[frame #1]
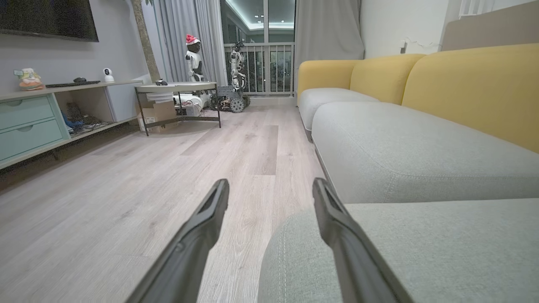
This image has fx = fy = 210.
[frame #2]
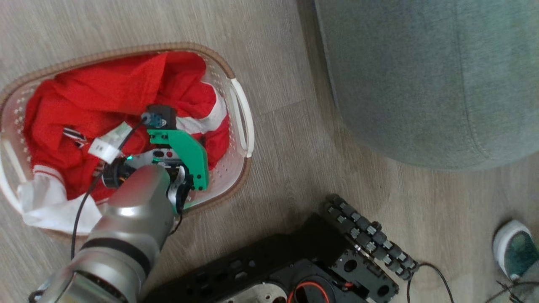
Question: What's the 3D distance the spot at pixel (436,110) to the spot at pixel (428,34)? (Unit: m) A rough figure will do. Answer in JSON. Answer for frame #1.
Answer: {"estimate_m": 1.0}

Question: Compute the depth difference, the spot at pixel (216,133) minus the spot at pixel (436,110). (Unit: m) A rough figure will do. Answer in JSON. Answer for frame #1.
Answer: {"estimate_m": 0.9}

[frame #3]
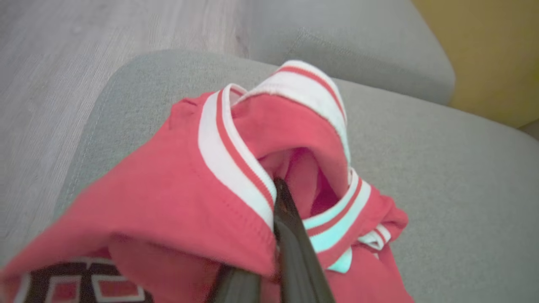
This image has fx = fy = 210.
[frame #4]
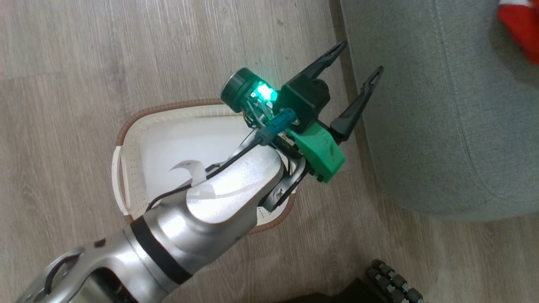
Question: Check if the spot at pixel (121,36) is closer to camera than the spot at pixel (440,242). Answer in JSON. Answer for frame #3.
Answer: {"estimate": false}

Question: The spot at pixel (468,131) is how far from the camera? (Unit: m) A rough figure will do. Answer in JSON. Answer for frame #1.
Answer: {"estimate_m": 0.8}

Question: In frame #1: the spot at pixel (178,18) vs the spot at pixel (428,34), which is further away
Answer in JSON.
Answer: {"estimate": "spot at pixel (178,18)"}

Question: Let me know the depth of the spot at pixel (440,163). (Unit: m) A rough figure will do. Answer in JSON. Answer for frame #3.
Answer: {"estimate_m": 0.4}

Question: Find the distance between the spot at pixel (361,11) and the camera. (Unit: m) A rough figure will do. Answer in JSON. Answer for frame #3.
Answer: {"estimate_m": 0.7}

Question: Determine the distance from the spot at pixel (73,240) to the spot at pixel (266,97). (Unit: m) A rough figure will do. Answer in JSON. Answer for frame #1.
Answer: {"estimate_m": 3.5}

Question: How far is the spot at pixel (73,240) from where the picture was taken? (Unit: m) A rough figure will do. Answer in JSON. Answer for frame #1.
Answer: {"estimate_m": 0.8}

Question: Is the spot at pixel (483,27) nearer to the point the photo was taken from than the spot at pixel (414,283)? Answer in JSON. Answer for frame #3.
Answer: {"estimate": false}

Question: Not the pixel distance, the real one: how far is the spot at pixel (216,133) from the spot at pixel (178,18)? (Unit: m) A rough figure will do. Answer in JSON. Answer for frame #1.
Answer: {"estimate_m": 2.2}

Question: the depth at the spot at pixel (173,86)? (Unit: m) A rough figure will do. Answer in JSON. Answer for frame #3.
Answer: {"estimate_m": 0.3}

